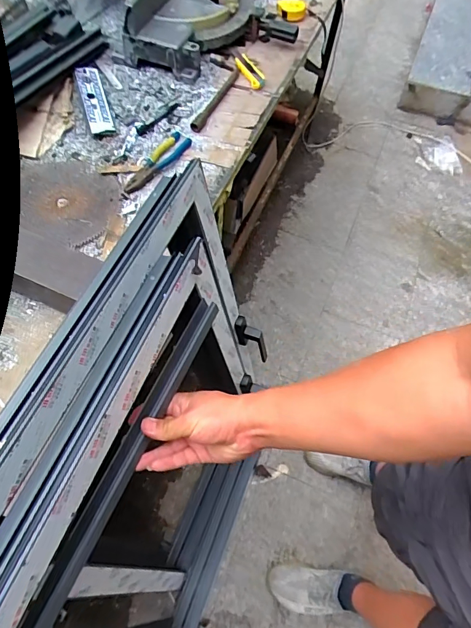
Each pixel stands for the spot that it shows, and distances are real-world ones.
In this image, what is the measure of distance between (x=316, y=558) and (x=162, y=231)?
1046 millimetres

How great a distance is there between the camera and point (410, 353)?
1.219 feet

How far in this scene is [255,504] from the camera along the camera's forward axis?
47.91 inches

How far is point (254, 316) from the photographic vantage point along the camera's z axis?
153.4 centimetres

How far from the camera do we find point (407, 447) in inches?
14.42

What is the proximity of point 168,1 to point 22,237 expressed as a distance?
79.9cm

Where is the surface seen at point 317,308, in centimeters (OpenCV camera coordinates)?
(30.4, -2.2, 155.0)

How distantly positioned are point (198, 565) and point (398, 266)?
1.257m

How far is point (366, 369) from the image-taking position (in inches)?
15.56

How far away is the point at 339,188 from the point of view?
1879 millimetres

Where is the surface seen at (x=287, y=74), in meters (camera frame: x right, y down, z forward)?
(0.133, -0.615, 1.074)

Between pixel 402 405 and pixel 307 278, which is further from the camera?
pixel 307 278

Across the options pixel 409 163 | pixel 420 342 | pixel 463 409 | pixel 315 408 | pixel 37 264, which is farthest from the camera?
pixel 409 163

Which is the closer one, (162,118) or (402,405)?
(402,405)

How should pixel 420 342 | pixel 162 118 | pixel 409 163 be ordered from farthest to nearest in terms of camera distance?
pixel 409 163
pixel 162 118
pixel 420 342

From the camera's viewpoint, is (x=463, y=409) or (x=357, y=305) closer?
(x=463, y=409)

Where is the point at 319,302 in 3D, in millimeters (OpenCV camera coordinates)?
(314, -45, 1568)

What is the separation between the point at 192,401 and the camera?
0.521 metres

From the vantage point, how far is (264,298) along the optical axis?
1.562 m

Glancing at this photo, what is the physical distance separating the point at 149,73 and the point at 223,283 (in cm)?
62.7

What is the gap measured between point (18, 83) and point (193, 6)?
1.627ft

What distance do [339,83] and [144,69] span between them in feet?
5.247

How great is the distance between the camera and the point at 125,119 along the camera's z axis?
1.003 metres
